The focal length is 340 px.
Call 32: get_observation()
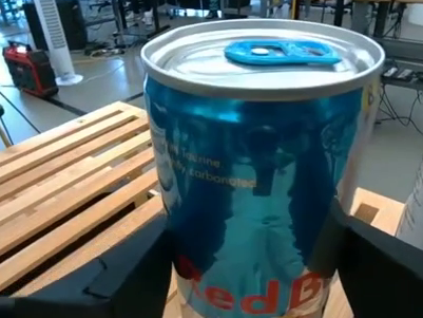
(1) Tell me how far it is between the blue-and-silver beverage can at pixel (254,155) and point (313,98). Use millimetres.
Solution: 15
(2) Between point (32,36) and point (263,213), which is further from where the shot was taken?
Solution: point (32,36)
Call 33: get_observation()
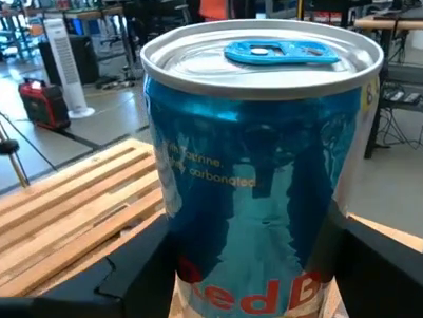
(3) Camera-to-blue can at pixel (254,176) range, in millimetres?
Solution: 69
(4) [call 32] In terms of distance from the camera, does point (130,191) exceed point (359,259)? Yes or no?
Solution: Yes
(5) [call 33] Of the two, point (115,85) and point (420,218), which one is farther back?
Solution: point (115,85)
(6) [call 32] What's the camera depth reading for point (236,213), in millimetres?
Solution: 74
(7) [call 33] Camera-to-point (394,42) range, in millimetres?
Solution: 2726
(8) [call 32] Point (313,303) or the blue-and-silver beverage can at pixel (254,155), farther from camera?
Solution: point (313,303)
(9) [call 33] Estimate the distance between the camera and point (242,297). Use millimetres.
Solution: 86
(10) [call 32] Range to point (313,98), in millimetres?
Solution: 63
